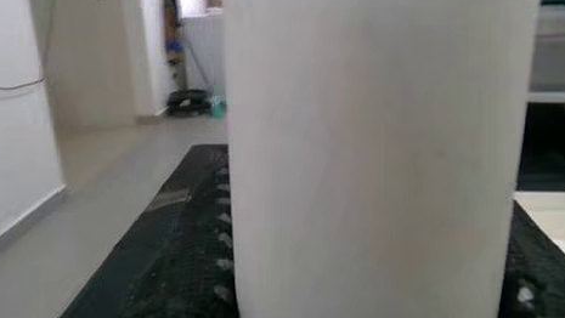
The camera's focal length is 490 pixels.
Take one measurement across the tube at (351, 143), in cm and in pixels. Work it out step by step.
Real span ≈ 3.6 cm
Edges: (229, 143), (520, 143)
Span in pixels = 520 - 229 = 291 px
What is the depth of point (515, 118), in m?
0.06
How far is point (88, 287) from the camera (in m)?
0.44
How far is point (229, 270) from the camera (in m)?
0.06
